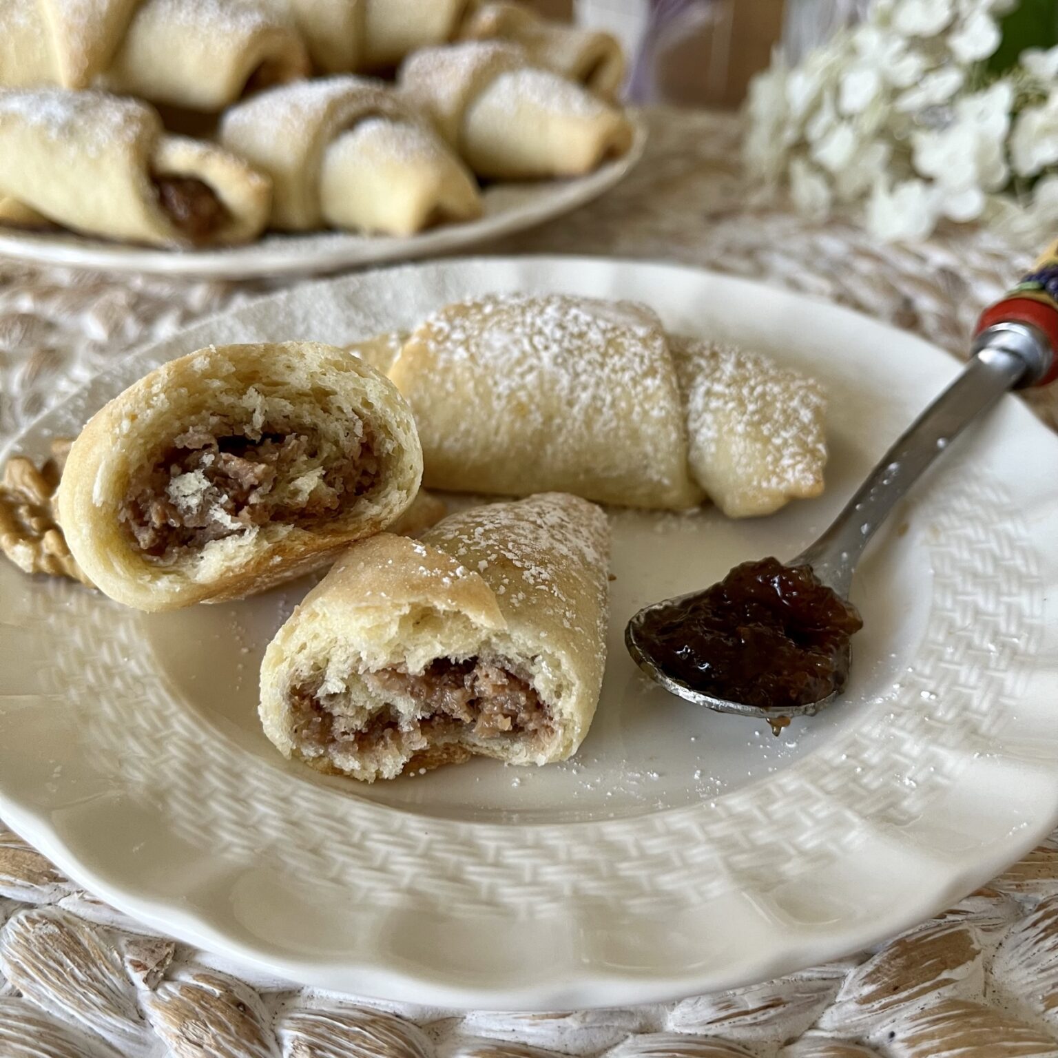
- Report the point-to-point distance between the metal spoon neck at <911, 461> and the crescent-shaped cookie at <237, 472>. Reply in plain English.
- Around 12.1 cm, point to point.
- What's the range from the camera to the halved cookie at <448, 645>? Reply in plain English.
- The camera is 23.7 cm from the halved cookie at <448, 645>.
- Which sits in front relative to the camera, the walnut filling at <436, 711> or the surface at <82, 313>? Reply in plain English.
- It looks like the walnut filling at <436, 711> is nearer.
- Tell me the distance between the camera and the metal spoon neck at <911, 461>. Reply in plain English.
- I'd estimate 28.0 cm.
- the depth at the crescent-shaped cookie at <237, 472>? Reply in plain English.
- That's 24.5 cm.
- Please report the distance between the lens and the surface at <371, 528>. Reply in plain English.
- Its depth is about 25.3 cm.
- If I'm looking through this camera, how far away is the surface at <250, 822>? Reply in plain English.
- Maybe 22.3 cm.
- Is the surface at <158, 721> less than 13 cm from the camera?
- Nope
